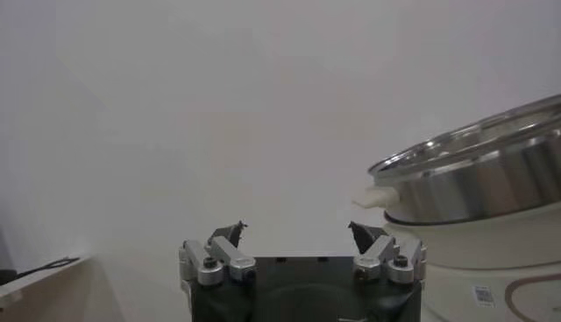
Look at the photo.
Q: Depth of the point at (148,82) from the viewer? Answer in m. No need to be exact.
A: Roughly 0.67 m.
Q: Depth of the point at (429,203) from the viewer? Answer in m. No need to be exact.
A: Roughly 0.33 m.
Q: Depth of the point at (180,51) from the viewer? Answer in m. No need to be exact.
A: Roughly 0.66 m.
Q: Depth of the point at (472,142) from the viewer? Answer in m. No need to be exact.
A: Roughly 0.48 m.
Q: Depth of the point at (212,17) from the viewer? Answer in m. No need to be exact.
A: Roughly 0.64 m.
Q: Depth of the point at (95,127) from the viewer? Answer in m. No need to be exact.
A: Roughly 0.69 m.
